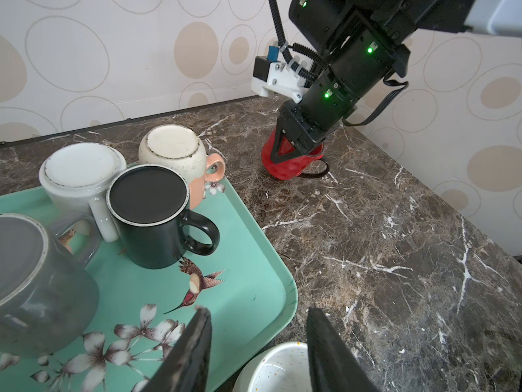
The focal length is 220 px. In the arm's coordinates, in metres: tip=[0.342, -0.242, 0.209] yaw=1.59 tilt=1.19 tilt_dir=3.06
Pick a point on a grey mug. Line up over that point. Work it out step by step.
Grey mug: at (23, 290)
Spot straight below the gripper: (215, 370)
Offset right in the picture ≈ -0.140 m
Offset up in the picture ≈ 0.031 m
Picture right, in the arm's axes = (cos(yaw), sin(yaw)) = (cos(1.59), sin(1.59)) = (-0.019, 1.000)
Picture up, in the arm's axes = (-sin(yaw), cos(yaw)) = (-1.000, -0.019)
Move = offset right * picture right + offset up * picture up = -0.140 * (-0.019, 1.000) + 0.031 * (-1.000, -0.019) = (-0.028, -0.141) m
Target = tip + move = (0.342, -0.242) + (-0.028, -0.141) = (0.314, -0.383) m
Length of the move = sqrt((-0.028)^2 + (-0.141)^2) = 0.144 m
Lined up before moving (within 0.02 m)? 0.144 >= 0.02, so no
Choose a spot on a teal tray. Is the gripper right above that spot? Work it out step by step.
Teal tray: at (252, 302)
Spot straight below the gripper: (215, 370)
Offset right in the picture ≈ 0.040 m
Offset up in the picture ≈ 0.068 m
Picture right, in the arm's axes = (cos(yaw), sin(yaw)) = (cos(1.59), sin(1.59)) = (-0.019, 1.000)
Picture up, in the arm's axes = (-sin(yaw), cos(yaw)) = (-1.000, -0.019)
Move = offset right * picture right + offset up * picture up = 0.040 * (-0.019, 1.000) + 0.068 * (-1.000, -0.019) = (-0.069, 0.039) m
Target = tip + move = (0.342, -0.242) + (-0.069, 0.039) = (0.273, -0.203) m
Length of the move = sqrt((-0.069)^2 + 0.039^2) = 0.079 m
Lined up (within 0.02 m)? 0.079 >= 0.02, so no
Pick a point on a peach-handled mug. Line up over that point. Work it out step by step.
Peach-handled mug: at (171, 146)
Spot straight below the gripper: (215, 370)
Offset right in the picture ≈ -0.090 m
Offset up in the picture ≈ 0.211 m
Picture right, in the arm's axes = (cos(yaw), sin(yaw)) = (cos(1.59), sin(1.59)) = (-0.019, 1.000)
Picture up, in the arm's axes = (-sin(yaw), cos(yaw)) = (-1.000, -0.019)
Move = offset right * picture right + offset up * picture up = -0.090 * (-0.019, 1.000) + 0.211 * (-1.000, -0.019) = (-0.209, -0.094) m
Target = tip + move = (0.342, -0.242) + (-0.209, -0.094) = (0.133, -0.336) m
Length of the move = sqrt((-0.209)^2 + (-0.094)^2) = 0.229 m
Lined up before moving (within 0.02 m)? 0.229 >= 0.02, so no
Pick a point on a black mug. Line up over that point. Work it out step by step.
Black mug: at (149, 191)
Spot straight below the gripper: (215, 370)
Offset right in the picture ≈ -0.094 m
Offset up in the picture ≈ 0.138 m
Picture right, in the arm's axes = (cos(yaw), sin(yaw)) = (cos(1.59), sin(1.59)) = (-0.019, 1.000)
Picture up, in the arm's axes = (-sin(yaw), cos(yaw)) = (-1.000, -0.019)
Move = offset right * picture right + offset up * picture up = -0.094 * (-0.019, 1.000) + 0.138 * (-1.000, -0.019) = (-0.136, -0.097) m
Target = tip + move = (0.342, -0.242) + (-0.136, -0.097) = (0.206, -0.339) m
Length of the move = sqrt((-0.136)^2 + (-0.097)^2) = 0.167 m
Lined up before moving (within 0.02 m)? 0.167 >= 0.02, so no
